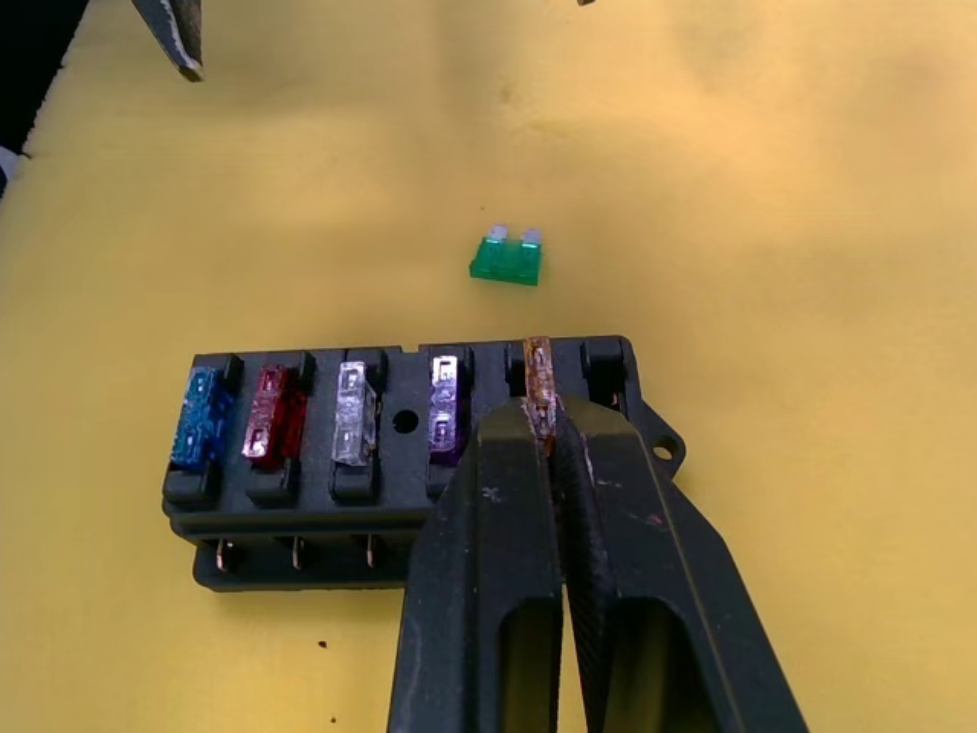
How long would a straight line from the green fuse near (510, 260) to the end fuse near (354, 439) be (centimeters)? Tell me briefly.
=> 6.8 cm
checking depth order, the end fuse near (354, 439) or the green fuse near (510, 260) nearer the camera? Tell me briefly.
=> Going with the end fuse.
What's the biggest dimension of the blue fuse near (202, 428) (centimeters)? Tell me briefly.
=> 2.1 cm.
